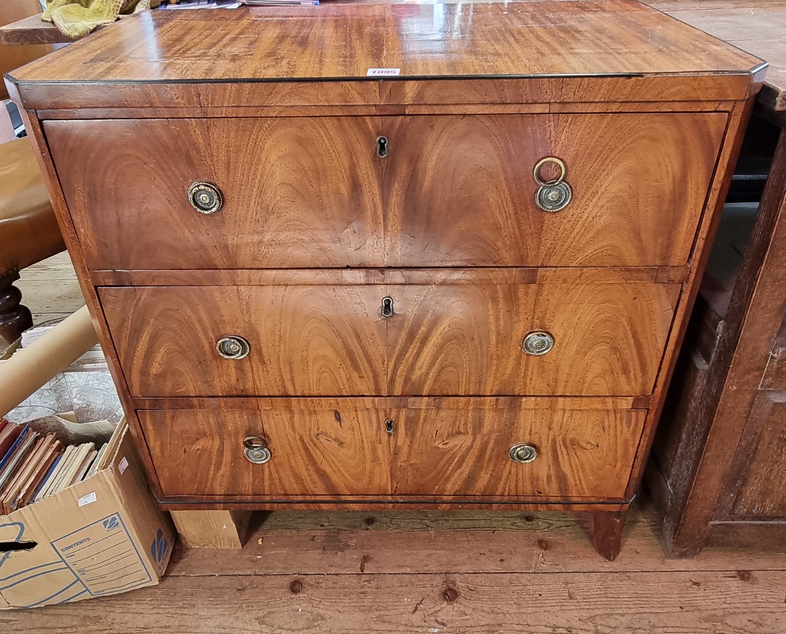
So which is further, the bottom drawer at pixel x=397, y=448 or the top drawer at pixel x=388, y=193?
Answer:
the bottom drawer
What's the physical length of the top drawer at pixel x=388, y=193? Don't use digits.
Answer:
eighty-six centimetres
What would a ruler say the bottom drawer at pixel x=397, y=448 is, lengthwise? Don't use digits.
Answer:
seventy-eight centimetres
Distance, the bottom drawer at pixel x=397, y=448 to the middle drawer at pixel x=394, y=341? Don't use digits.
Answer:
twenty-one centimetres
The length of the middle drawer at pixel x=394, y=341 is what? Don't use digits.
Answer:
eighty-one centimetres
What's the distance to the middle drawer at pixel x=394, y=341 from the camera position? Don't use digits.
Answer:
one hundred twenty-four centimetres
